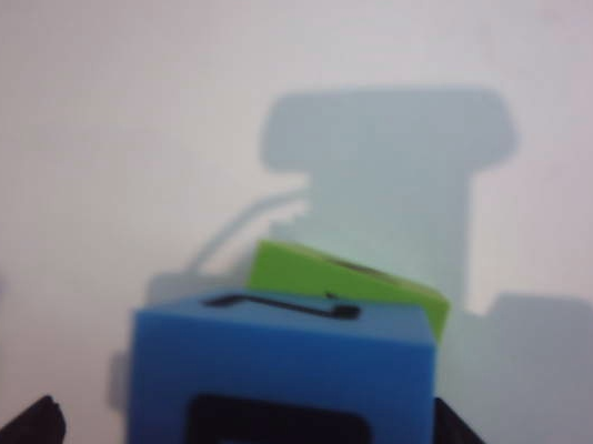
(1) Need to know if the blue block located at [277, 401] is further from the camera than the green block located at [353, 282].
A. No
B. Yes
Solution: A. No
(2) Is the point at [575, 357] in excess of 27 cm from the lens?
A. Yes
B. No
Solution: B. No
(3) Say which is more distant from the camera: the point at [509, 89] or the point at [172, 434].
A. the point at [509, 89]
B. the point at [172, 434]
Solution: A. the point at [509, 89]
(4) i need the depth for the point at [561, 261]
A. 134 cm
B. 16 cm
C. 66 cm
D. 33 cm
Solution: B. 16 cm
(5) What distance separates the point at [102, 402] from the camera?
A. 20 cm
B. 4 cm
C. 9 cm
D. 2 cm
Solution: A. 20 cm
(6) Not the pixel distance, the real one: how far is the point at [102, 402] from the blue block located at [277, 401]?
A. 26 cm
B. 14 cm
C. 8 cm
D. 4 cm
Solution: B. 14 cm
